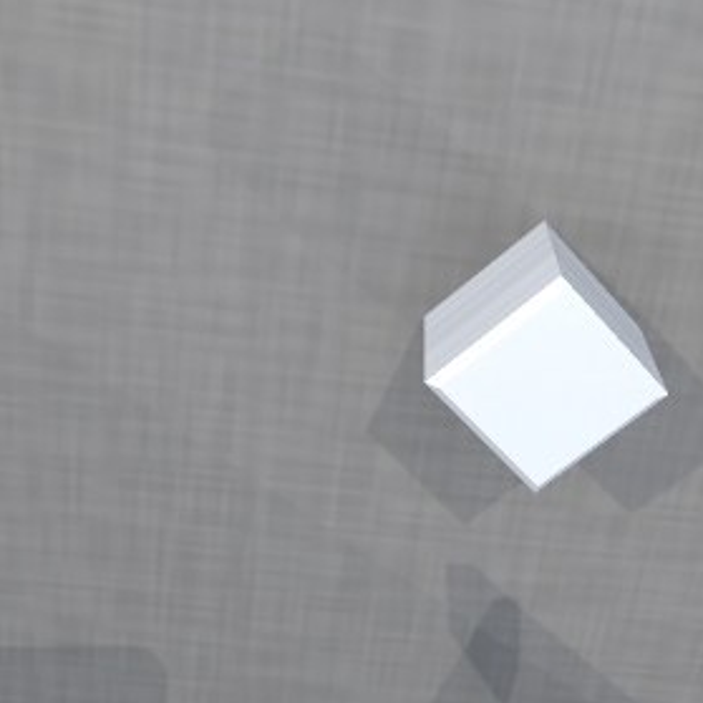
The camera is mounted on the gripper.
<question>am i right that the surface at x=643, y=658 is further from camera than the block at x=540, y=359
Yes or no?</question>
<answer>Yes.</answer>
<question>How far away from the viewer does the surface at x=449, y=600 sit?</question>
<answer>20.4 centimeters.</answer>
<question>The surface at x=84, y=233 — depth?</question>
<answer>17.5 centimeters.</answer>
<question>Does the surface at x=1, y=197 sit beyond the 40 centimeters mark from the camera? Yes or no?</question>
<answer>No.</answer>
